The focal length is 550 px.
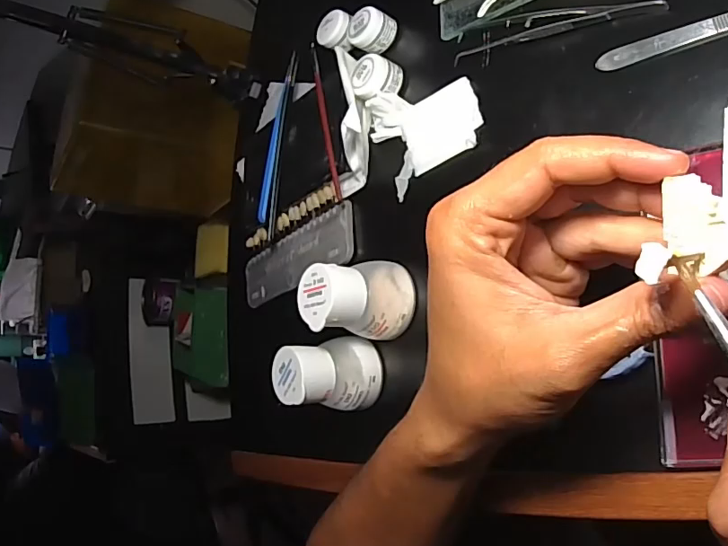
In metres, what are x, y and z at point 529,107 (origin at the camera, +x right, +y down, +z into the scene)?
(0.092, -0.098, 0.303)

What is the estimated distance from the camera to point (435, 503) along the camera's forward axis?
242mm

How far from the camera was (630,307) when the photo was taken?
0.158 meters

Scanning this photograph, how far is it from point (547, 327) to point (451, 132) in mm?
199

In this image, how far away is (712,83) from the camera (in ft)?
0.718

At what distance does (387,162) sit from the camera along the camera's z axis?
384 millimetres

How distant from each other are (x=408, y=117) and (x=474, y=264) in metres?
0.209

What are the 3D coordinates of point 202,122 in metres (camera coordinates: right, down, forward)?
(-0.290, -0.252, 0.900)

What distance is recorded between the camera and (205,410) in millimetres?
1124

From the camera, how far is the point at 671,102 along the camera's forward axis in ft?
0.774

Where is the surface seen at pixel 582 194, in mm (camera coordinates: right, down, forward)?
(77, -29, 186)

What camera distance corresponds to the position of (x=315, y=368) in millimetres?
337

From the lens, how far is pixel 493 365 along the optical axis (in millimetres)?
182

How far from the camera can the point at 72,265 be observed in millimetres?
1063
